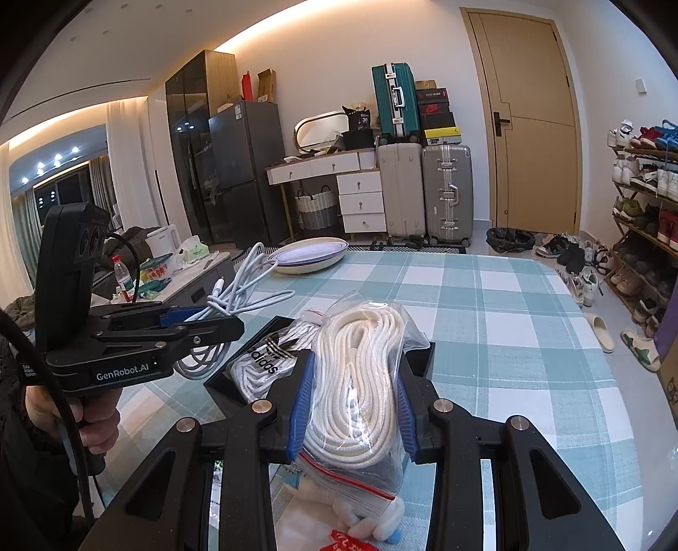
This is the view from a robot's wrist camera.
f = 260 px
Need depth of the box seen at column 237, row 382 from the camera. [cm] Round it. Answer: 19 cm from the camera.
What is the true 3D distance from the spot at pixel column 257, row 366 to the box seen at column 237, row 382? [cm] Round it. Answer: 2 cm or so.
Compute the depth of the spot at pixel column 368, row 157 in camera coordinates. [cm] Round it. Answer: 173 cm.
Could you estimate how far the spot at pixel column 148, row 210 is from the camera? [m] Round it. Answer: Somewhere near 2.60 m.
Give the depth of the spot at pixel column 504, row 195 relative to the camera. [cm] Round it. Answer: About 187 cm.
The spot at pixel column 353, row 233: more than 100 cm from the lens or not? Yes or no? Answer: yes
